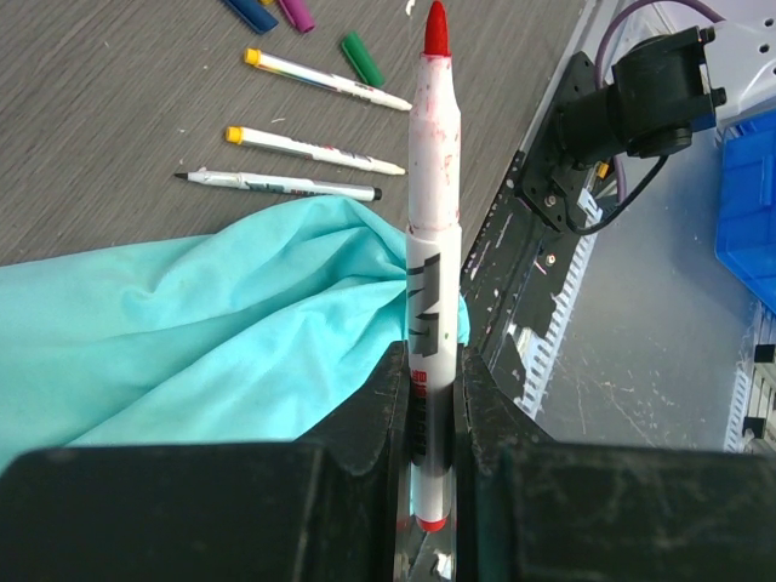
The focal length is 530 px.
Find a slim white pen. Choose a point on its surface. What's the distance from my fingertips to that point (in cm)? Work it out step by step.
Where the fingertips would meet: at (426, 357), depth ≈ 14.9 cm
Slim white pen: at (240, 181), depth ≈ 31.2 cm
Forward = object depth - fingertip depth = 31.2 - 14.9 = 16.3 cm
Right of the fingertips ≈ -11.4 cm
Down from the fingertips ≈ -8.5 cm
Straight-line distance = √(forward² + right² + down²) = √(16.3² + (-11.4)² + (-8.5)²) = 21.6 cm
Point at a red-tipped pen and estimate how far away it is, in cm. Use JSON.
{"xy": [437, 35], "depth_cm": 7.4}
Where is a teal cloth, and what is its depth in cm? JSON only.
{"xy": [201, 338], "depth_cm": 28.7}
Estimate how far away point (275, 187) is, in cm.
32.6
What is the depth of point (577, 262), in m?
0.513
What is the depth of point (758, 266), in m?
0.686
